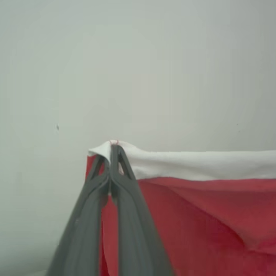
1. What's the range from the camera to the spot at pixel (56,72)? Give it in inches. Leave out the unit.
14.5
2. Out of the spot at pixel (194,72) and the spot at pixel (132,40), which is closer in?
spot at pixel (132,40)
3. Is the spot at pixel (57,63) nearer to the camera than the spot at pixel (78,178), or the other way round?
spot at pixel (57,63)
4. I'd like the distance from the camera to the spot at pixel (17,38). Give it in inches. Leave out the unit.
12.6
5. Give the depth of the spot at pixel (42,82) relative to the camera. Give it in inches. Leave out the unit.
14.1
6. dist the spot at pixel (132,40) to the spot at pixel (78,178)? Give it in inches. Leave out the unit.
13.9
